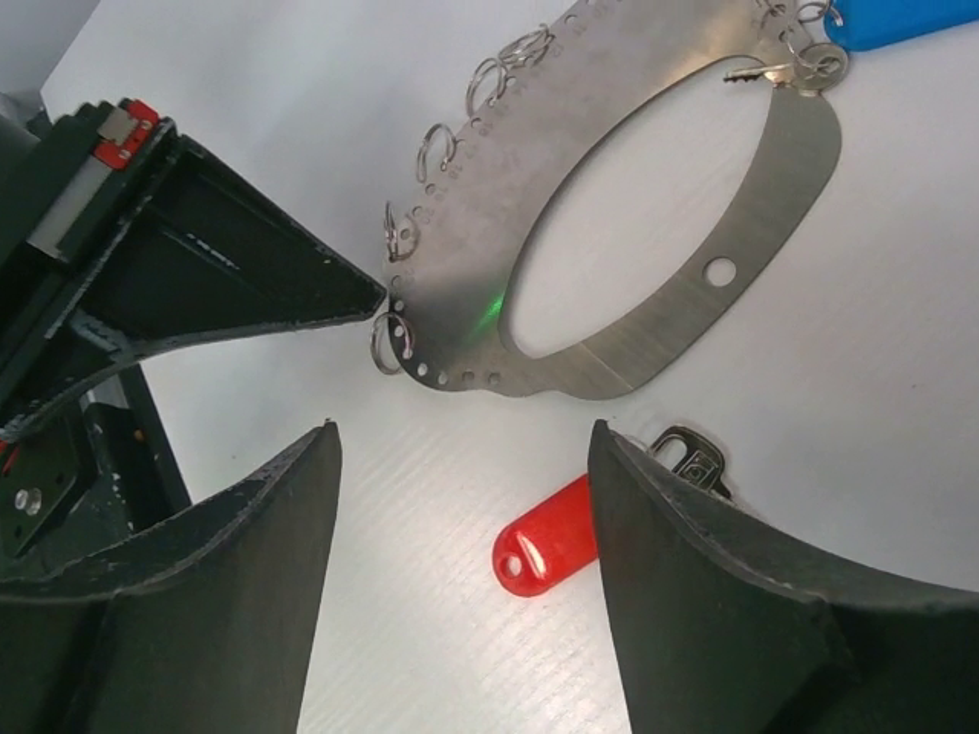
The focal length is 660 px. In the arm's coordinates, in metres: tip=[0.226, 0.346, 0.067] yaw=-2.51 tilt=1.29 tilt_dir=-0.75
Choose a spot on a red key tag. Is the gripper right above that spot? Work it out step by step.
Red key tag: at (546, 546)
Spot straight below the gripper: (566, 479)
Offset right in the picture ≈ -0.006 m
Offset up in the picture ≈ -0.019 m
Picture right, in the arm's axes = (cos(yaw), sin(yaw)) = (cos(-2.51), sin(-2.51)) = (-0.807, -0.590)
Picture up, in the arm's axes = (-sin(yaw), cos(yaw)) = (0.590, -0.807)
Move = offset right × picture right + offset up × picture up = -0.006 × (-0.807, -0.590) + (-0.019) × (0.590, -0.807) = (-0.006, 0.019) m
New position = tip + move = (0.226, 0.346) + (-0.006, 0.019) = (0.220, 0.365) m
Distance to move = √((-0.006)² + 0.019²) = 0.01992 m
Lined up (within 0.02 m)? 0.01992 < 0.02, so yes
